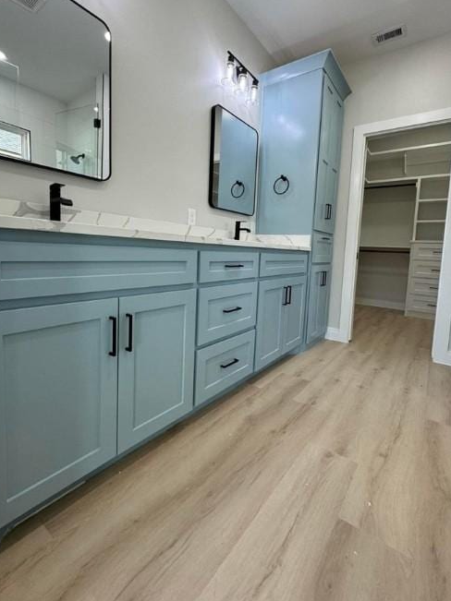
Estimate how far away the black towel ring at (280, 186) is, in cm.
220.5
